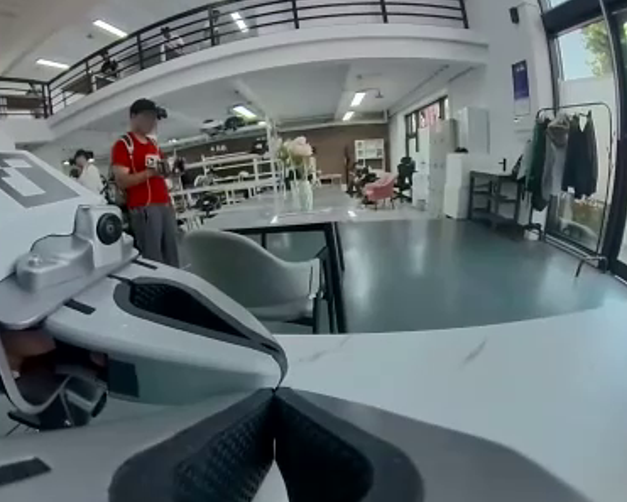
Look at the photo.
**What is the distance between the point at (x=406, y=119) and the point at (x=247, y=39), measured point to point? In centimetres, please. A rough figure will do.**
352

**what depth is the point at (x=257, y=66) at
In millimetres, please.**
3156

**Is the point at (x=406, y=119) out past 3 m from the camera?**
yes

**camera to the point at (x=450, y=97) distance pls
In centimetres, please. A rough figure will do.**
437

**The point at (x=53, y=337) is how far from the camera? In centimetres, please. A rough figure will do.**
7

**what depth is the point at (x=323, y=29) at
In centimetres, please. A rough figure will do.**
292

